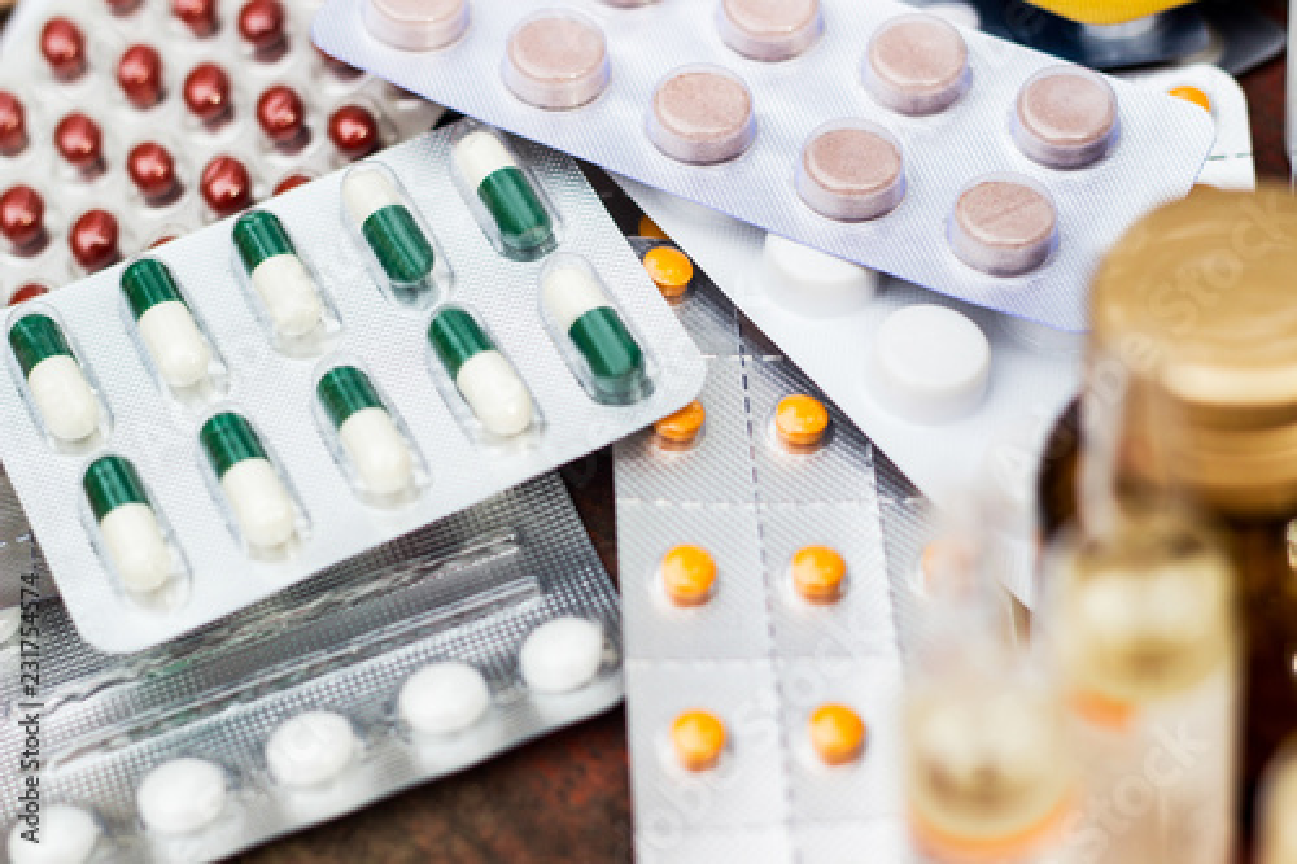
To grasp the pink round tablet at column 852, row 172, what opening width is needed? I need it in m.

roughly 0.012 m

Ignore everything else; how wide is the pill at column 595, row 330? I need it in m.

roughly 0.006 m

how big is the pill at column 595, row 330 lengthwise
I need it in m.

roughly 0.018 m

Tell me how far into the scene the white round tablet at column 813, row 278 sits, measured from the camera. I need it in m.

roughly 0.267 m

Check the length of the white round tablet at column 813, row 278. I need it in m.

roughly 0.013 m

